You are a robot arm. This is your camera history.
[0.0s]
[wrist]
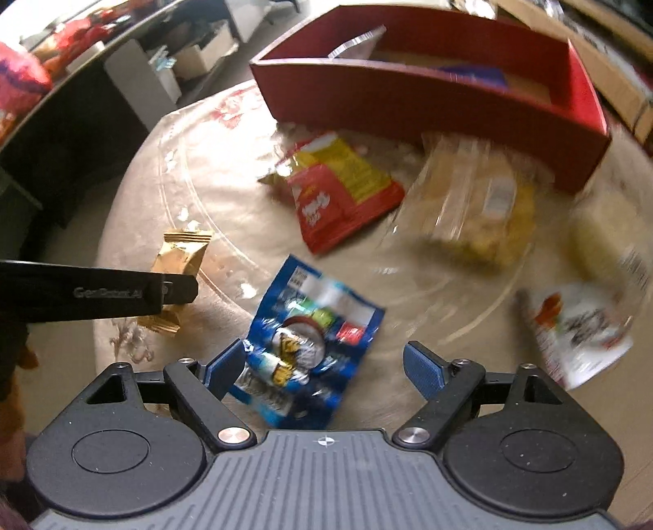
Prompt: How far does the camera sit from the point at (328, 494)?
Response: 1.6 inches from the camera.

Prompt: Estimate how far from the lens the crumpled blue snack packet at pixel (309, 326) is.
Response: About 6.3 inches from the camera.

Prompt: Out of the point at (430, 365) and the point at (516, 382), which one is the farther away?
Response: the point at (430, 365)

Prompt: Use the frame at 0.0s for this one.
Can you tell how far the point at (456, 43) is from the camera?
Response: Maybe 9.3 inches.

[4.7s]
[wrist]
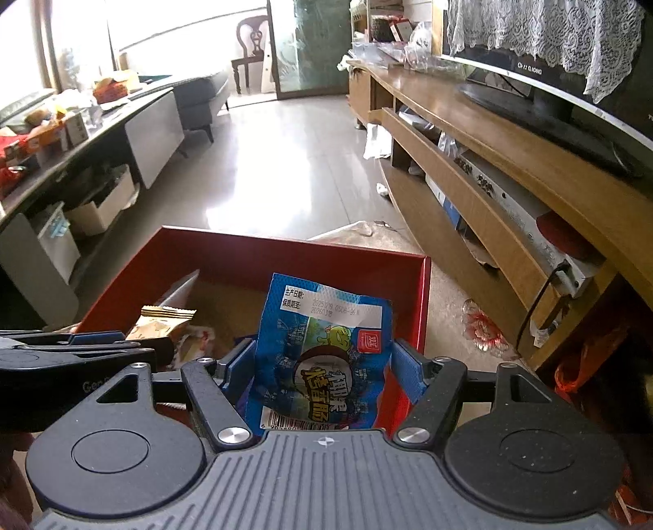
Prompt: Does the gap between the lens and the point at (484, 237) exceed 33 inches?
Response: No.

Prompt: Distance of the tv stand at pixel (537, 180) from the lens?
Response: The camera is 9.6 inches from the tv stand at pixel (537, 180).

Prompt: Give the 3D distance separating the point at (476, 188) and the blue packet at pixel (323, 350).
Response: My estimate is 14.1 inches.

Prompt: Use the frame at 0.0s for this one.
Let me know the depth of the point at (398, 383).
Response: That's 6.0 inches.

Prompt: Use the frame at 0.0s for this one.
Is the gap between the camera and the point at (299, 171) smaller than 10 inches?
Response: Yes.

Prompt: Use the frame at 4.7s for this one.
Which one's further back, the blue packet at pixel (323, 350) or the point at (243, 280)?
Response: The point at (243, 280) is further away.

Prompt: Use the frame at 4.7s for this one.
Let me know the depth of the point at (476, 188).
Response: Close to 14.7 inches.

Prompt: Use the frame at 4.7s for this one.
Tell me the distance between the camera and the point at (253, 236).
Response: 10.3 inches.

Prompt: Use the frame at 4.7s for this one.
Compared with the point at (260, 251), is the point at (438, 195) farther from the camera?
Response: Yes.

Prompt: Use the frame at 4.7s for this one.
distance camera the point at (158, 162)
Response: Its depth is about 39.3 inches.

